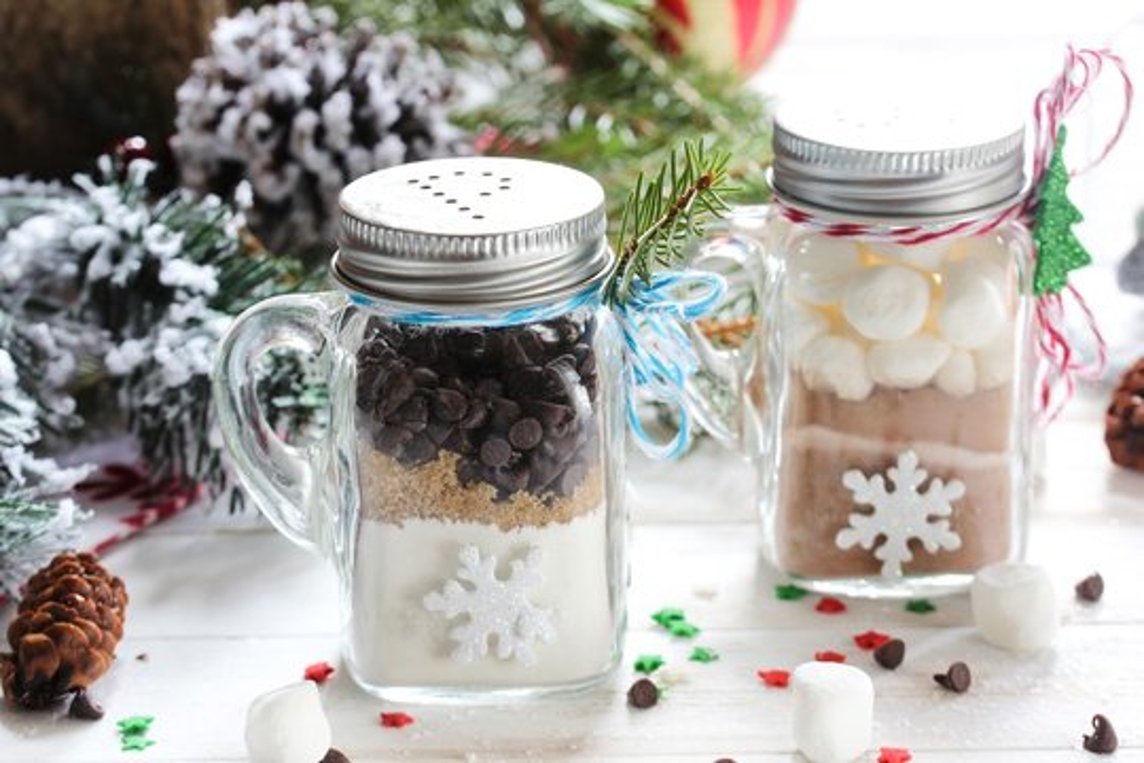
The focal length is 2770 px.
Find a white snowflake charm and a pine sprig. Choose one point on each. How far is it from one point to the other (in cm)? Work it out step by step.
White snowflake charm: pixel (901, 513), depth ≈ 49.2 cm
Pine sprig: pixel (668, 215), depth ≈ 46.0 cm
Gap in the image plane ≈ 6.6 cm
Depth gap = 49.2 − 46.0 = 3.2 cm
Straight-line distance = √(gap in the image plane² + depth gap²) = √(6.6² + 3.2²) = 7.3 cm
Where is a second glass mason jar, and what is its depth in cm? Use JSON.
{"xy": [454, 431], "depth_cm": 45.2}
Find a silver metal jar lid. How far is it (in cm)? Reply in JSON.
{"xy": [471, 234], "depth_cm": 44.2}
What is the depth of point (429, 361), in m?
0.452
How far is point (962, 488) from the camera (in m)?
0.491
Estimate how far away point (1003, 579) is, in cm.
48.5
